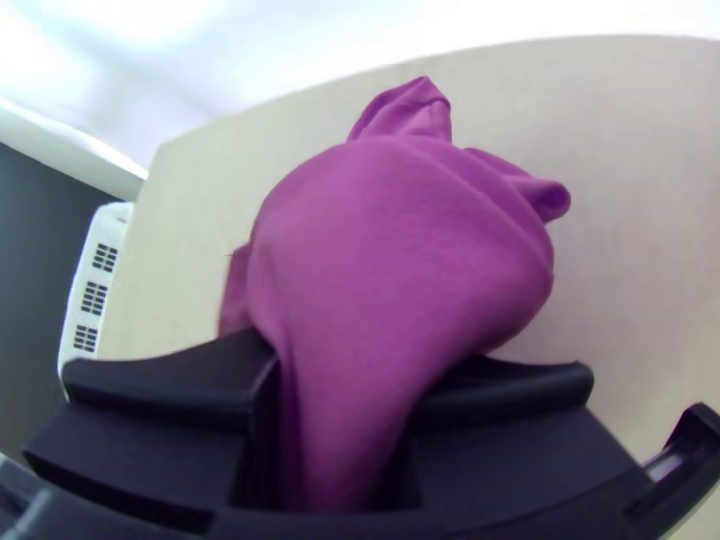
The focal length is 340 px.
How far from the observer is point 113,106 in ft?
1.740

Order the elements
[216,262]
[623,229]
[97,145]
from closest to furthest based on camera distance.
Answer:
[623,229], [216,262], [97,145]

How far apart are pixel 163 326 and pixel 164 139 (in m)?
0.503

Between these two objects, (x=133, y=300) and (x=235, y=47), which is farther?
(x=133, y=300)

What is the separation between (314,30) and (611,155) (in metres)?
0.330

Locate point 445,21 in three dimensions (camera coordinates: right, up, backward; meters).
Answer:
(0.089, 0.233, -0.258)

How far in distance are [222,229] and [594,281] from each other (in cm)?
35.9

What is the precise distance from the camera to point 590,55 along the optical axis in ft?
0.596

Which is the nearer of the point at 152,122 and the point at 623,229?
the point at 623,229

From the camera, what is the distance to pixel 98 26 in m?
0.300

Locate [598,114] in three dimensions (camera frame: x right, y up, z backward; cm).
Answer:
(16.7, 9.9, -17.6)

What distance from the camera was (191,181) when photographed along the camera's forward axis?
45.2 cm

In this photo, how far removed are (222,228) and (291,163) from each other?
4.48 inches

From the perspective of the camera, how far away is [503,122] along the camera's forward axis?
21.7 centimetres

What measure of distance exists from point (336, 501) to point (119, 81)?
2.282 ft

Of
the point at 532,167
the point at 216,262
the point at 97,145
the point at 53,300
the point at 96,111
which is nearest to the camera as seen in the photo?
the point at 532,167

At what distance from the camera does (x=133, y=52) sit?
370 millimetres

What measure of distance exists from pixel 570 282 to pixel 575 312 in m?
0.018

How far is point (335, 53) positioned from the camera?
344 millimetres

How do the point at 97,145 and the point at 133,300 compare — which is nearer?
the point at 133,300

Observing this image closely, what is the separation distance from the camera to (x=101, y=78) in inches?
16.99

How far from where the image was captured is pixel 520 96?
21.2 cm

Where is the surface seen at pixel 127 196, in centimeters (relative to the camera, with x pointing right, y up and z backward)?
(-102.2, 30.0, -123.8)
